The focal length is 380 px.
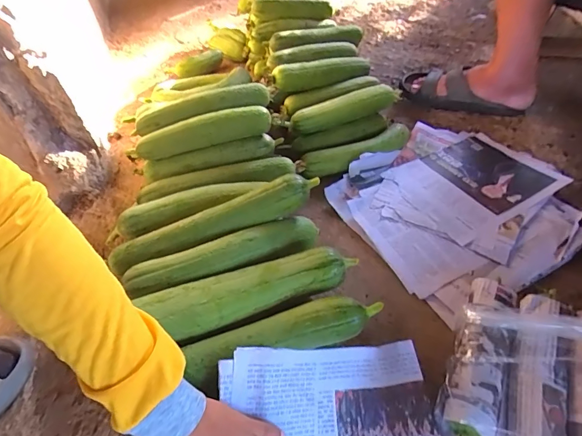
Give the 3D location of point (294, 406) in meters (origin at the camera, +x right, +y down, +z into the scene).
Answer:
(0.003, 0.210, 0.425)

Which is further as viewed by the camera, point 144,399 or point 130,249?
point 130,249

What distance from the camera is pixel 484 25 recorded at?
1188 mm

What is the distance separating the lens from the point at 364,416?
18.10 inches

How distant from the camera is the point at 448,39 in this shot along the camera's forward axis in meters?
1.131

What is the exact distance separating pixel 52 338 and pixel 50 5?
3.963 feet

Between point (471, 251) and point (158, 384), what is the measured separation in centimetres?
49.2

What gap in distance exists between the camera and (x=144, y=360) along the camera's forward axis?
1.023 feet

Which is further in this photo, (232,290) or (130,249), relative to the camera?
(130,249)

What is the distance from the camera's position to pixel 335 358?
1.519ft

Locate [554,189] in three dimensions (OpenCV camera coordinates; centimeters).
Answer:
(45.7, -5.1, 68.3)

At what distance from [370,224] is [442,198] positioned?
5.39 inches

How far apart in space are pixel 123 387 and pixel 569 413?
0.452 metres

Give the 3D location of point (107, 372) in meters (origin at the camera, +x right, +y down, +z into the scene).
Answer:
(-0.151, 0.127, 0.303)

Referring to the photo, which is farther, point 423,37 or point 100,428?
point 423,37

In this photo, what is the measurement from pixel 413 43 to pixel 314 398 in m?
1.036

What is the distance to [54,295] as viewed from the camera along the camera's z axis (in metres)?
0.282

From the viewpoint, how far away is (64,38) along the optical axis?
1.137 metres

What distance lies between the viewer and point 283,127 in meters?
0.726

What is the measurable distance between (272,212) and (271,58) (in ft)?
1.406

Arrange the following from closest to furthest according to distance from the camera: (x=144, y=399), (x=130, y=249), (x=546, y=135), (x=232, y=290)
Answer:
(x=144, y=399)
(x=232, y=290)
(x=130, y=249)
(x=546, y=135)

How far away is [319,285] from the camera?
467mm

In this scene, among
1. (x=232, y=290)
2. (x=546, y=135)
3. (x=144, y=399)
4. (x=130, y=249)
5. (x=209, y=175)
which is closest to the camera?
(x=144, y=399)
